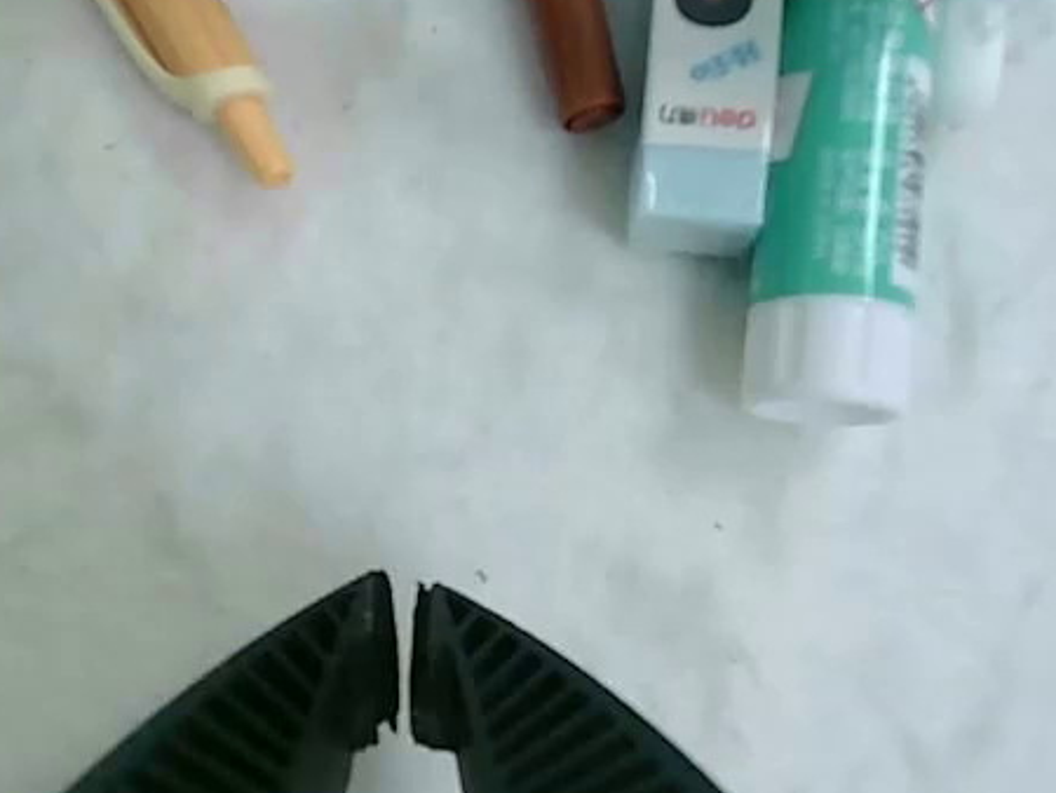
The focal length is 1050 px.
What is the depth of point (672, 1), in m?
0.123
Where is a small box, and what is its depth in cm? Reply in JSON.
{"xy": [712, 92], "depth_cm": 12.1}
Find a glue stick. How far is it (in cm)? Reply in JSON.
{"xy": [853, 163], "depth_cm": 11.7}
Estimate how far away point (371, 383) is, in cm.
13.4
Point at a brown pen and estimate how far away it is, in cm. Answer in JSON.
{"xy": [571, 34], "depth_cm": 13.1}
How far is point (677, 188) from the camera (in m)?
0.120
